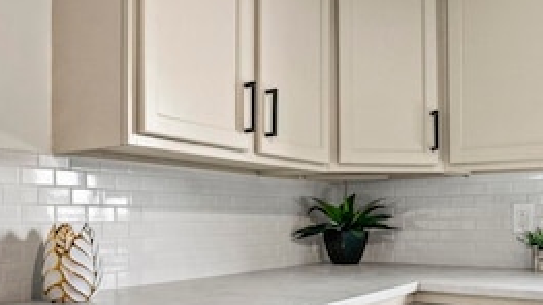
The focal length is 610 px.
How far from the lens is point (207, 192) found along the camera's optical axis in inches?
87.7

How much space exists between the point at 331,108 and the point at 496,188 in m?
0.82

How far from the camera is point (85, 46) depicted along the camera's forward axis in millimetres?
1648

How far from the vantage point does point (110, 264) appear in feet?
5.94

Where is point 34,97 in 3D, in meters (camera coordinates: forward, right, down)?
(1.66, -0.65, -0.15)

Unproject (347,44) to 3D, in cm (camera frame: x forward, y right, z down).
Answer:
(245, 29, -41)

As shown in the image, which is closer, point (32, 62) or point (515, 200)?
point (32, 62)

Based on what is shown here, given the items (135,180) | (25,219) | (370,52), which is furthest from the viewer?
(370,52)

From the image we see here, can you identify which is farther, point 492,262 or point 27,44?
point 492,262

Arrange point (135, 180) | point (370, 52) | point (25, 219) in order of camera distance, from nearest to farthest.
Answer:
point (25, 219) < point (135, 180) < point (370, 52)

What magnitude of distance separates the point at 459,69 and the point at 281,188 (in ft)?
2.82

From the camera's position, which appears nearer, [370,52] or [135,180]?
[135,180]

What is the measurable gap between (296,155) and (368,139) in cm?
41

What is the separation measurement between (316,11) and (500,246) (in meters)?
1.24

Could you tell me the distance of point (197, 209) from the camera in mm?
2164

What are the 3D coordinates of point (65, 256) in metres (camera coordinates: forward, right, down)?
(1.55, -0.54, 0.28)

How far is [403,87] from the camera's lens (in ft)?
8.14

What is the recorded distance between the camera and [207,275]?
2.17 metres

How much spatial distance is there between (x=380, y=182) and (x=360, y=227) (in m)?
0.27

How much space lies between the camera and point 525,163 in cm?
229

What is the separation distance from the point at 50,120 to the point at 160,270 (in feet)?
1.99

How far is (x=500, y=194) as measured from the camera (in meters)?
2.61

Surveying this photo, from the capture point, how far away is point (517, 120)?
2.32 meters
